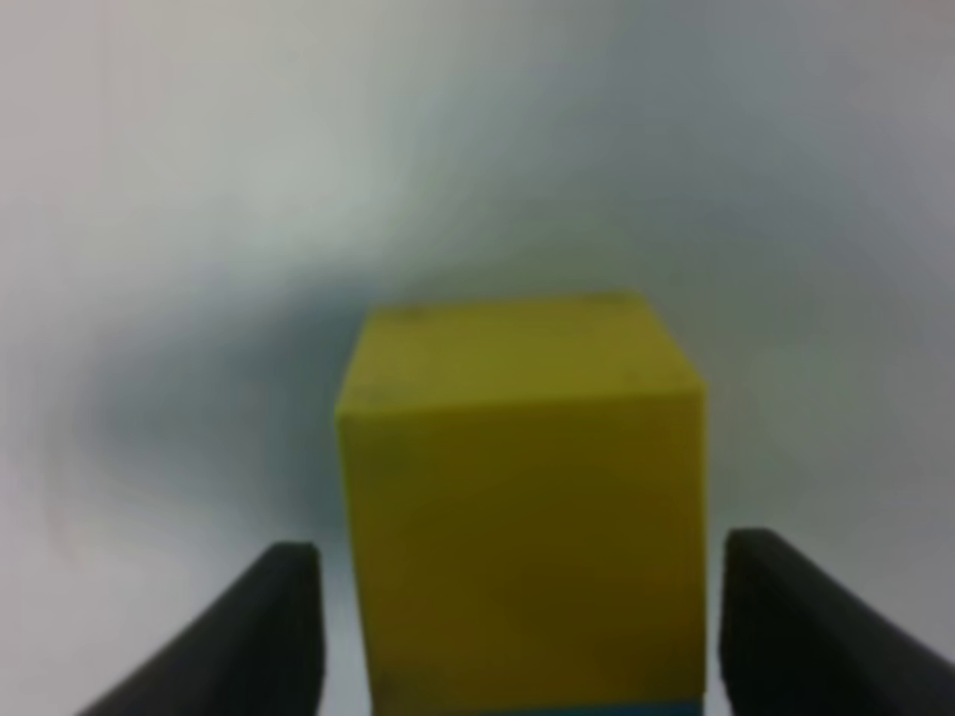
Lining up the fingers on the yellow block means moving them 2 mm right and 23 mm up.
Along the camera's viewing axis, the yellow block is 100 mm out.
